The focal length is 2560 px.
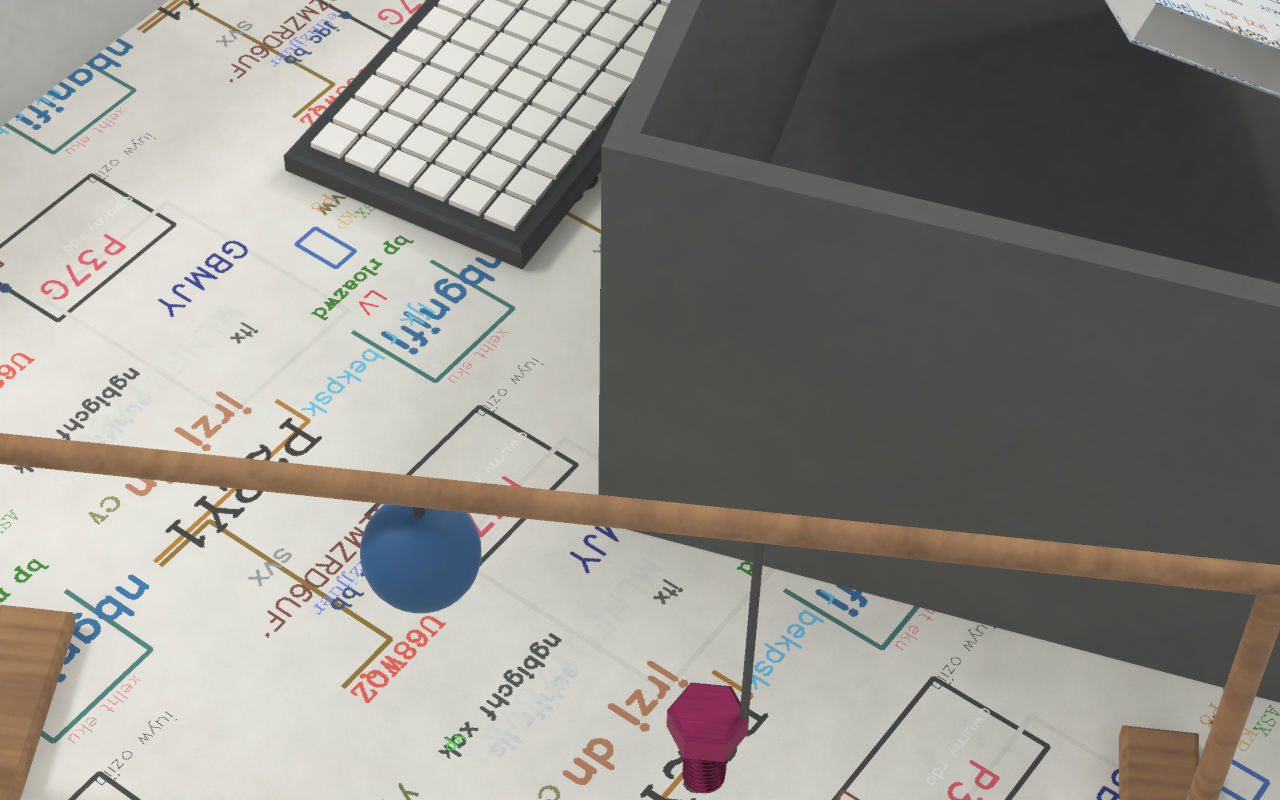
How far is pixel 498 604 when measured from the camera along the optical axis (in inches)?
41.52

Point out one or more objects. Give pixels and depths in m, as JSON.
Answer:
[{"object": "bolt", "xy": [706, 733], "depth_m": 0.886}]

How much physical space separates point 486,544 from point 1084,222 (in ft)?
1.089

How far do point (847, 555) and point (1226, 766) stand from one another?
0.217 meters

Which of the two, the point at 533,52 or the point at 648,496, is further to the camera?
the point at 533,52

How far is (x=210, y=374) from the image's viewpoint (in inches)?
44.58

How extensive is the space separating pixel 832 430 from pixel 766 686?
0.113 metres

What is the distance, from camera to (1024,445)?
37.90 inches

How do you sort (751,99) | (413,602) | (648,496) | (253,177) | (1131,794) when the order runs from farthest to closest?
(253,177) > (751,99) > (648,496) > (1131,794) > (413,602)

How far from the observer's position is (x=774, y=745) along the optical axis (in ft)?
3.323

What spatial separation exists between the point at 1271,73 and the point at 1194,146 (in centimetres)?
16.2

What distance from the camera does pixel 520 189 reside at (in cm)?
118.6

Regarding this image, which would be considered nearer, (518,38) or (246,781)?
(246,781)

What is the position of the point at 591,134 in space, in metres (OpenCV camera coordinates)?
(-0.023, -0.126, 1.213)

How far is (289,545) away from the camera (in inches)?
42.21

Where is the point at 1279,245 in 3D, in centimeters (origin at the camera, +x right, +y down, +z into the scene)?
(29.7, -7.2, 119.1)

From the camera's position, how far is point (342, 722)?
1016 millimetres

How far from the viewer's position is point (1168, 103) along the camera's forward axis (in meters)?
1.252
